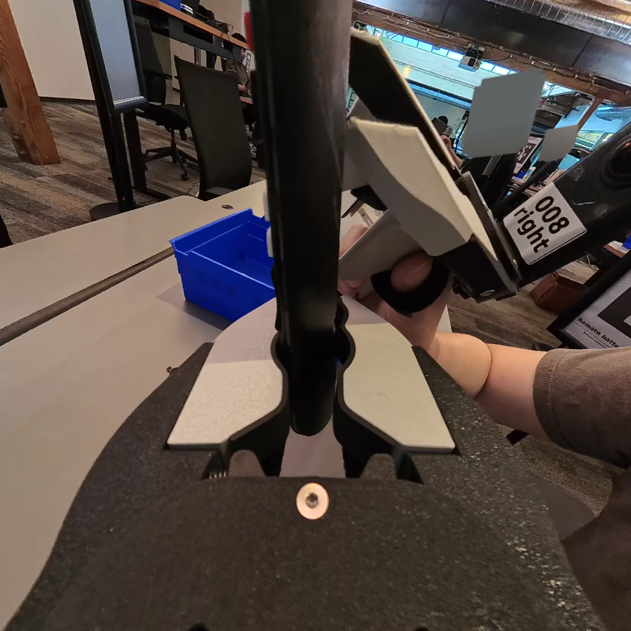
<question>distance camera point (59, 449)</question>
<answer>Approximately 241 millimetres.</answer>
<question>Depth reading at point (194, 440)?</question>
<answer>Looks like 63 millimetres.</answer>
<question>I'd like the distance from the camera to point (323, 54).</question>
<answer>Approximately 50 millimetres.</answer>
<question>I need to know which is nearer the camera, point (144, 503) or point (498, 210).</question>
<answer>point (144, 503)</answer>
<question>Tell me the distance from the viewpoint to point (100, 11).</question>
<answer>It's roughly 563 millimetres from the lens.</answer>
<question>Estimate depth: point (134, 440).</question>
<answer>Depth: 62 millimetres.</answer>
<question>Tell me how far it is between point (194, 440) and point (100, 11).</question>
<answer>~944 millimetres</answer>
